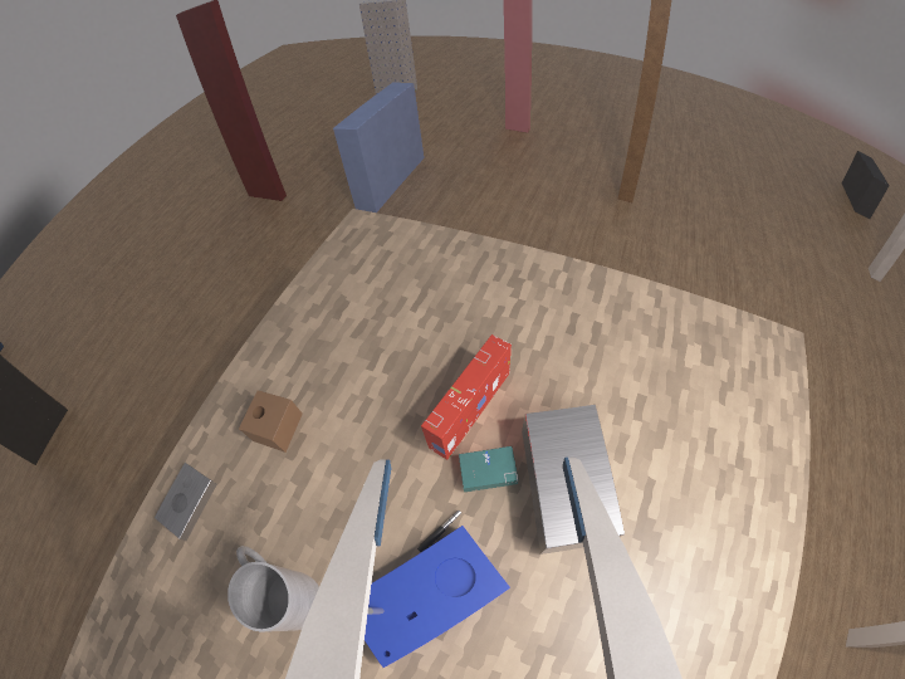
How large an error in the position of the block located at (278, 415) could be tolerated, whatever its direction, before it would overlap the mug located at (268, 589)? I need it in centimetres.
14.5

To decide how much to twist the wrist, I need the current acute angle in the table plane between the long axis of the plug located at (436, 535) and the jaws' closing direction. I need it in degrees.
45

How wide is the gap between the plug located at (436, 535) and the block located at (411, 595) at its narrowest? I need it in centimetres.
0.5

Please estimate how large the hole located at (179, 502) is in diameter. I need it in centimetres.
3.1

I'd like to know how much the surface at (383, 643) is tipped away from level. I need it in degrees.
0

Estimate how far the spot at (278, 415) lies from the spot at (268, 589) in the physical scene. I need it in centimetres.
23.3

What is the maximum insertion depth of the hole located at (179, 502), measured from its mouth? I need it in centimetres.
1.0

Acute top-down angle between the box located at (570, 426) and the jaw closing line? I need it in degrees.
85

